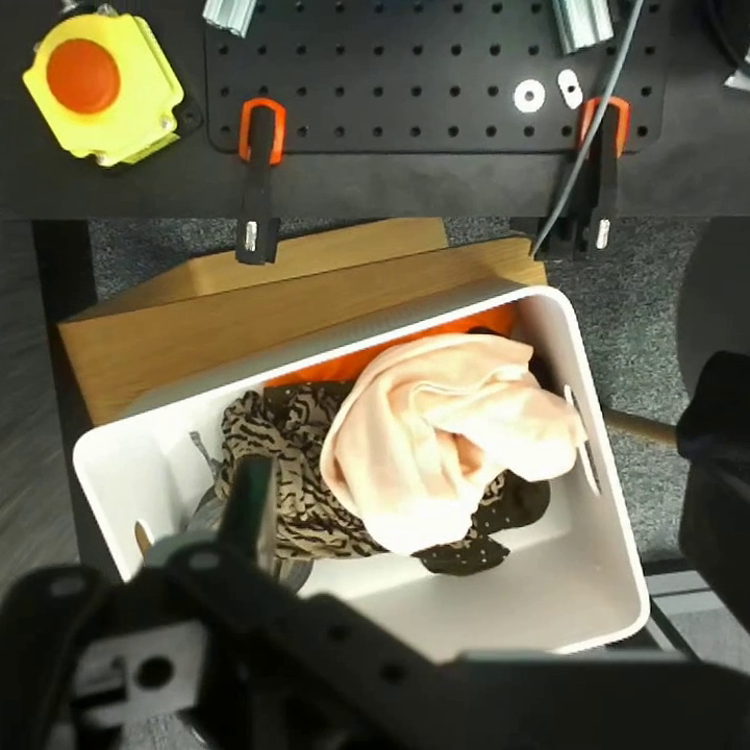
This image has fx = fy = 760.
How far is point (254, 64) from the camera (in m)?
0.50
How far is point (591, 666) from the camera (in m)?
0.10
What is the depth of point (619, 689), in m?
0.09
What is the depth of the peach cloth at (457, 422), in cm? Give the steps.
Real size ≈ 18.2 cm
Edges: (337, 499), (531, 376)
Size in pixels = sqrt((531 - 337)^2 + (499 - 376)^2) = 230 px
Distance from the camera = focal length * real size / size in pixels = 760 * 18.2 / 230 = 60.1 cm
